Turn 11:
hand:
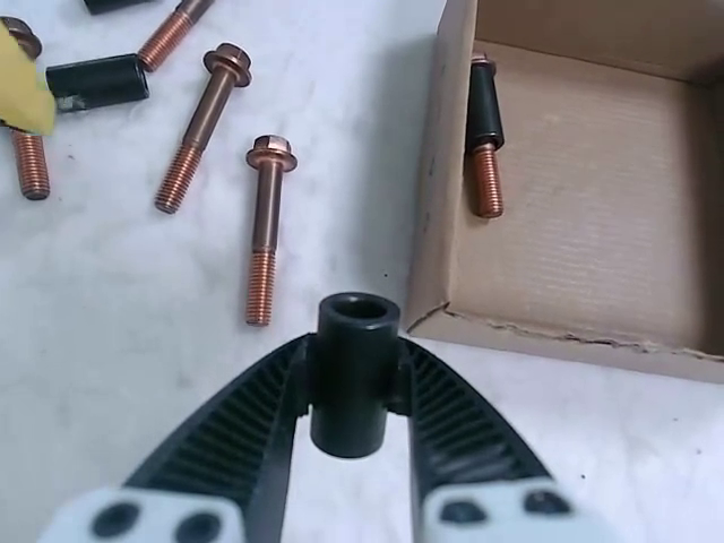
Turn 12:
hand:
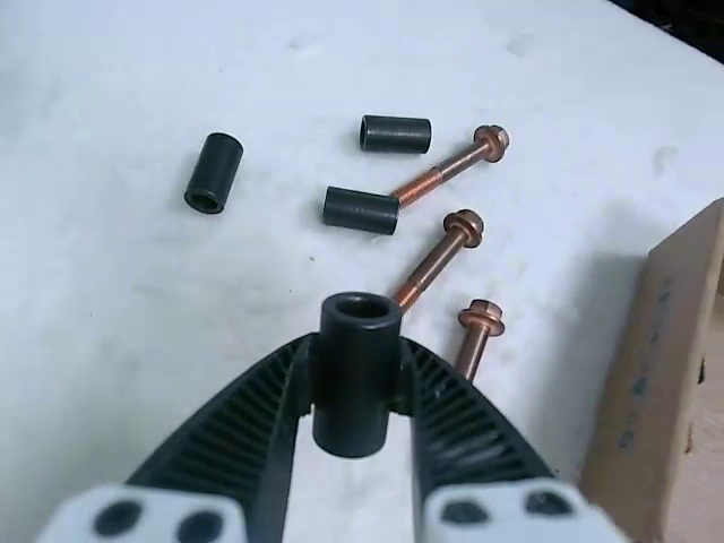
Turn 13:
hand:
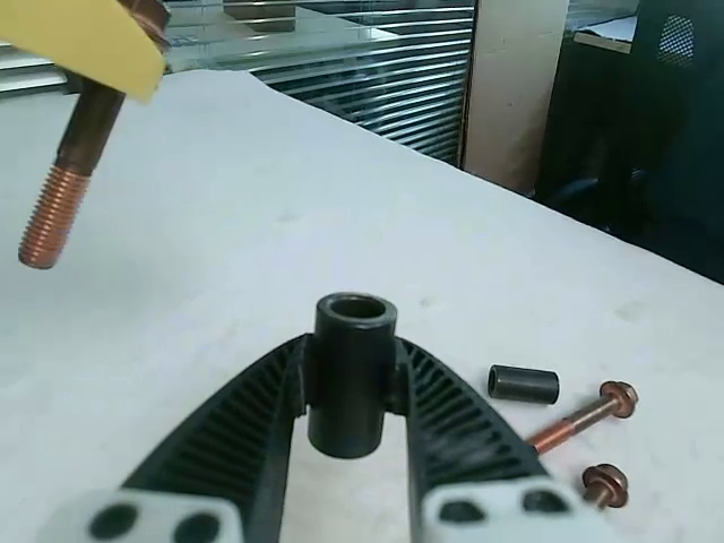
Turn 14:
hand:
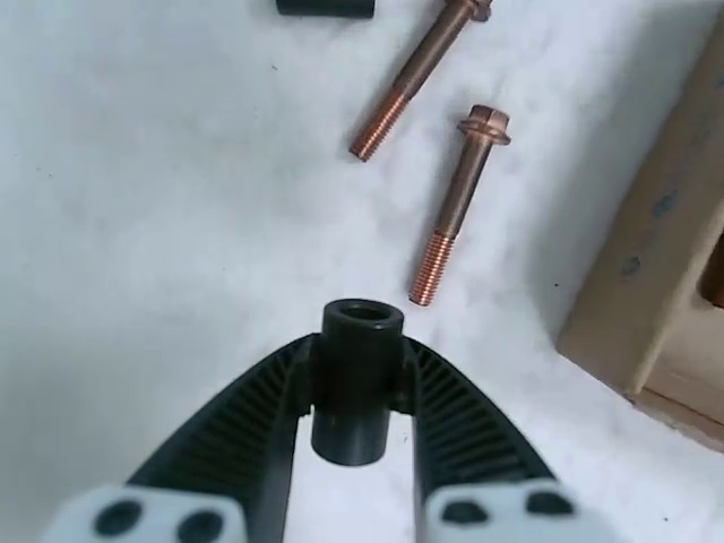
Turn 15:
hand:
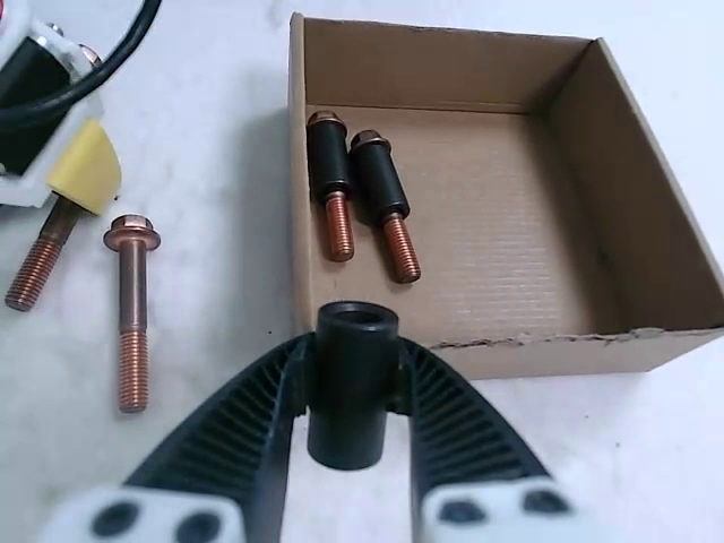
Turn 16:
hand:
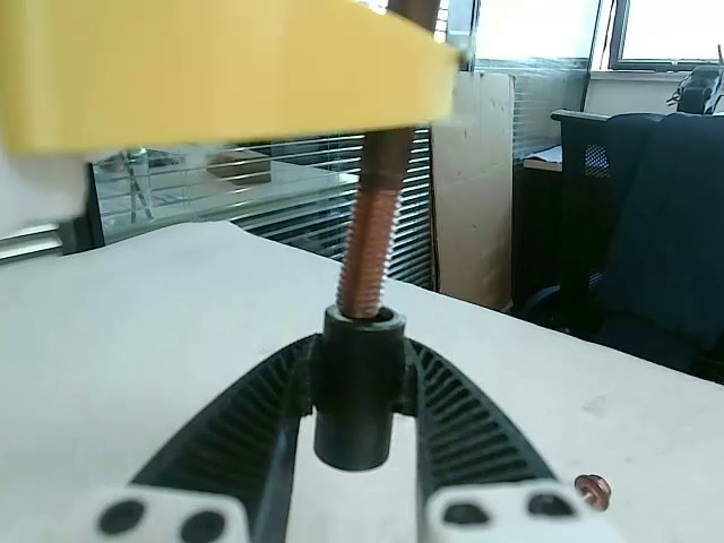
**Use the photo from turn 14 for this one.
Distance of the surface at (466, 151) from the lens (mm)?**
183 millimetres

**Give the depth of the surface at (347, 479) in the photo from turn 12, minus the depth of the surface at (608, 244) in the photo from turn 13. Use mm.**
-254 millimetres

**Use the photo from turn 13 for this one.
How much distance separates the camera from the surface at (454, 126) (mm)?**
1174 millimetres

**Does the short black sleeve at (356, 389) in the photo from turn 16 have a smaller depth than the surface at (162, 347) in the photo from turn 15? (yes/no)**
yes

